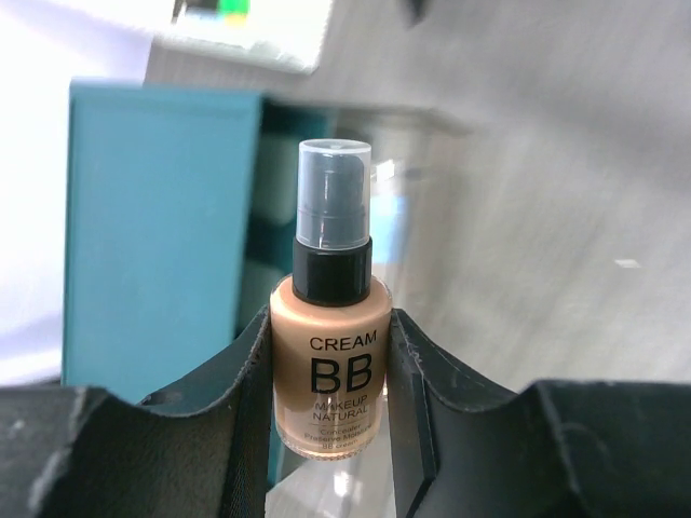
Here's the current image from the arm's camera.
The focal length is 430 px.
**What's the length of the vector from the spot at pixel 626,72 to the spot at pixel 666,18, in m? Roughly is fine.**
0.04

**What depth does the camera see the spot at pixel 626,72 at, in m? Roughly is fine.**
0.28

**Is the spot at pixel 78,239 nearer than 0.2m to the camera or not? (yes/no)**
No.

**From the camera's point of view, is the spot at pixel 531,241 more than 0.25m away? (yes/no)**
Yes.

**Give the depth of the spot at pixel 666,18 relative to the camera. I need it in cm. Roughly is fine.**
27

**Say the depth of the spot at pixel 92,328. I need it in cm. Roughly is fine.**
39

